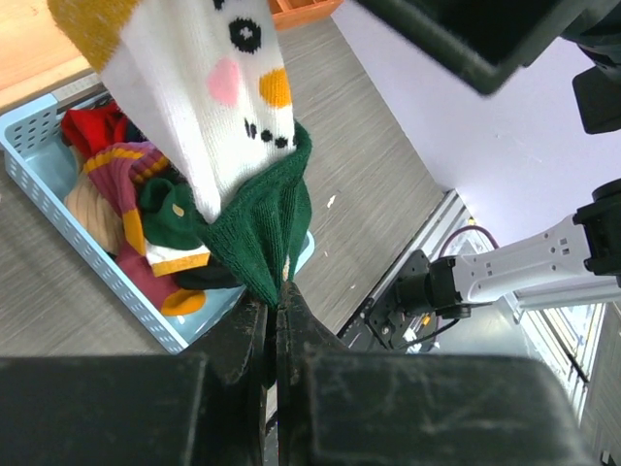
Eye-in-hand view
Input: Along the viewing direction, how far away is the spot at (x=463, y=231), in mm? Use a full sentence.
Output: The z-distance from the camera to the spot at (x=463, y=231) is 889 mm.
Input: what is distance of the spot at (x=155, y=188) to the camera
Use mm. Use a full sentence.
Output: From the viewpoint of this photo, the spot at (x=155, y=188) is 405 mm away.
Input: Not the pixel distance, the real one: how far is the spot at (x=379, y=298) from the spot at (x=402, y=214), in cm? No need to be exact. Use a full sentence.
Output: The segment joining the spot at (x=379, y=298) and the spot at (x=402, y=214) has a length of 19 cm.
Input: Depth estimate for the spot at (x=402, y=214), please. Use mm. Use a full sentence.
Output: The range from the camera to the spot at (x=402, y=214) is 787 mm.
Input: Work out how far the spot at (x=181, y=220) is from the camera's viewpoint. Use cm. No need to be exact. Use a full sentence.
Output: The distance between the lens and the spot at (x=181, y=220) is 42 cm.
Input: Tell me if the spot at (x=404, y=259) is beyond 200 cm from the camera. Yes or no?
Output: no
